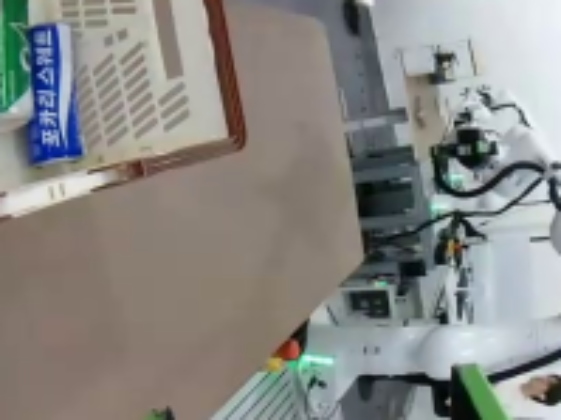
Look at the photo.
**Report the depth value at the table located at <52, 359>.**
Approx. 43.6 centimetres

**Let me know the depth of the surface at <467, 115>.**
Approx. 107.9 centimetres

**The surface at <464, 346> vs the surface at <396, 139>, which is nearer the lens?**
The surface at <464, 346>

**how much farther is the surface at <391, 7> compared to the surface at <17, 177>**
Approx. 310.5 centimetres

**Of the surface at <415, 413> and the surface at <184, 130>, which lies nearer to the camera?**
The surface at <184, 130>

